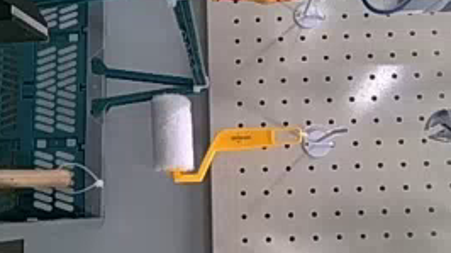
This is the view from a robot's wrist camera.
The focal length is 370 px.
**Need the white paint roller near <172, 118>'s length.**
about 8.0 cm

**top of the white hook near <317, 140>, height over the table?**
about 3.5 cm

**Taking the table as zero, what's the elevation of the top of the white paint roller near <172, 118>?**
about 13.1 cm

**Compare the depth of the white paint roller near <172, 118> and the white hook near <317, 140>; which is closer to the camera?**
the white paint roller

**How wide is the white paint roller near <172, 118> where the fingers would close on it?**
about 4.0 cm

